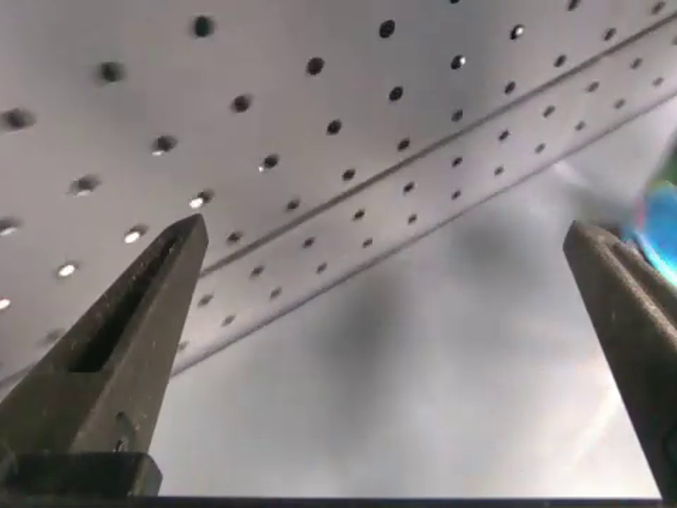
Estimate the depth separation of the spot at (415, 472) relative to the spot at (384, 59). Measure in mm. No need to be exact. Answer in JSON.
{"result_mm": 27}
Along the viewing direction, how far away is the spot at (92, 371)? Measure in mm. No need to be exact. Answer in JSON.
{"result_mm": 82}
Identify the one closer to the camera: the spot at (666, 450) or the spot at (674, 43). Answer in JSON.
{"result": "spot at (666, 450)"}
Estimate how far from the lens the spot at (72, 219) is. Measure in mm. No need to be exact. Answer in JSON.
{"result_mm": 147}
What distance separates the spot at (411, 337) from the camera? Measure in mm. No need to be exact. Answer in JSON.
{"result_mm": 209}
Next, the distance between the spot at (92, 371) and the spot at (674, 43). Measure in mm. No need to be exact. Answer in JSON.
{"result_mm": 268}
Calculate the distance from the spot at (72, 219) to the spot at (384, 59). Measure in mm. No need to be exact. Answer in JSON.
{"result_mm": 112}
